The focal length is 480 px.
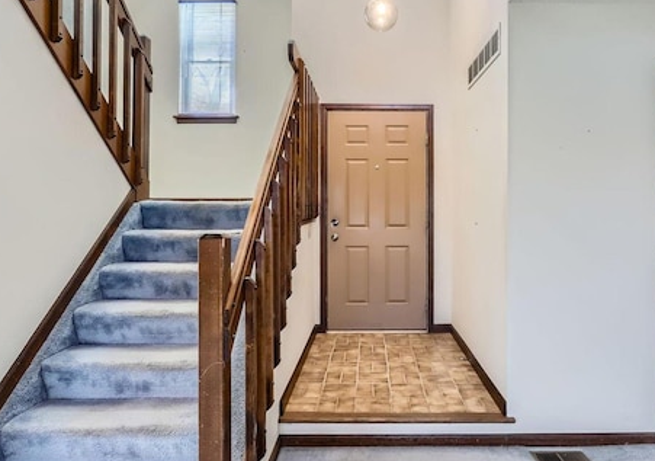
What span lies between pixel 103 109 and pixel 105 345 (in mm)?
1398

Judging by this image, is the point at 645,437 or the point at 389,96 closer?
the point at 645,437

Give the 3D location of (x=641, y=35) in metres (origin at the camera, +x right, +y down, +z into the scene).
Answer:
(1.70, -1.06, 2.43)

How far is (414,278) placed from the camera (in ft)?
14.7

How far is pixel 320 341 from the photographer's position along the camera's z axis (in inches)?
167

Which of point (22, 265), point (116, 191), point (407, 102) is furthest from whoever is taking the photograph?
point (407, 102)

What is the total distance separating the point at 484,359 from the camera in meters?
3.10

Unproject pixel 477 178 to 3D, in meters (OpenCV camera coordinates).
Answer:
(1.06, -0.37, 3.31)

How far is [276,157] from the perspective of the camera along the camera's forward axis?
7.64 feet

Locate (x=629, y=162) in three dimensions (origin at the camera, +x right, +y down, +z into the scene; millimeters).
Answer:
(1635, -369, 2447)

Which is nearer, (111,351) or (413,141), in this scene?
(111,351)

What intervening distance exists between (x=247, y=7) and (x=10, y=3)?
3.05 m

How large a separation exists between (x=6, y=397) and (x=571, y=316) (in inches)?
106

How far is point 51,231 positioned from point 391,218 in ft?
9.09

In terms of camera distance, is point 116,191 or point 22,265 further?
point 116,191

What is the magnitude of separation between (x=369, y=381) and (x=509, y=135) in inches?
71.2

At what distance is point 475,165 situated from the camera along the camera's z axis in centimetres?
337

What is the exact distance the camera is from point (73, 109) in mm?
2738

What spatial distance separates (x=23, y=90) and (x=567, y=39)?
2.71 m

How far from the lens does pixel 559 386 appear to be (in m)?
2.54

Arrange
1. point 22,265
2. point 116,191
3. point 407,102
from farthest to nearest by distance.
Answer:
point 407,102
point 116,191
point 22,265

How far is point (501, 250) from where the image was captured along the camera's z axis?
267 cm

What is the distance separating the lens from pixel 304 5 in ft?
14.6
